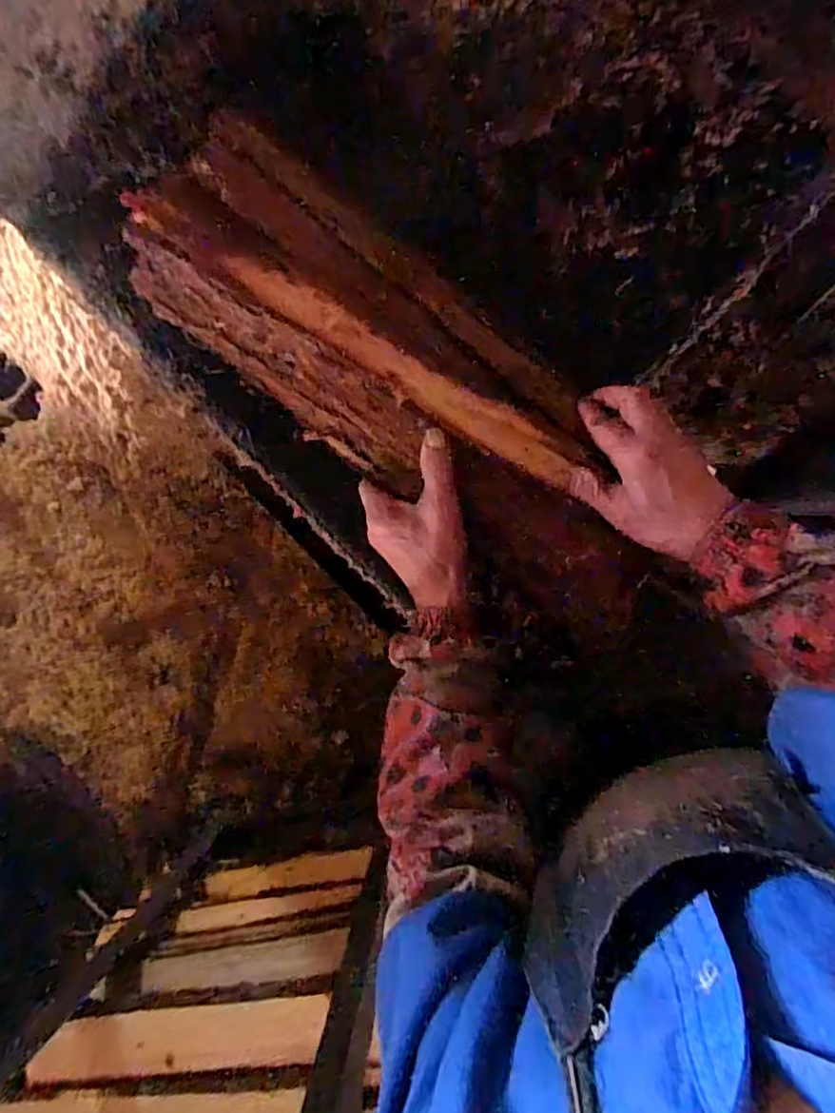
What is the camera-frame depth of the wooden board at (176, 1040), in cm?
79.3
